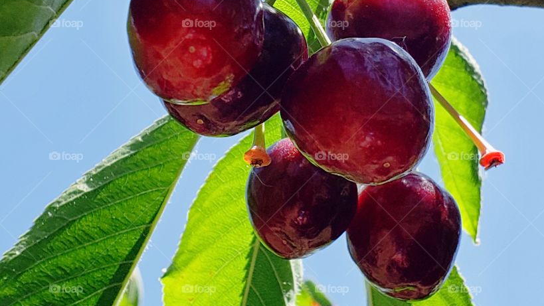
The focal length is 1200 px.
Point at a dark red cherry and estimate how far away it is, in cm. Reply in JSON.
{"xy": [360, 109], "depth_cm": 18.8}
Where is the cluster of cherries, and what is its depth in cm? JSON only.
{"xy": [315, 107], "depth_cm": 19.0}
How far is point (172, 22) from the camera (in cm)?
18.4
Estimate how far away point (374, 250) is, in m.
0.212
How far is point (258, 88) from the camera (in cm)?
19.7
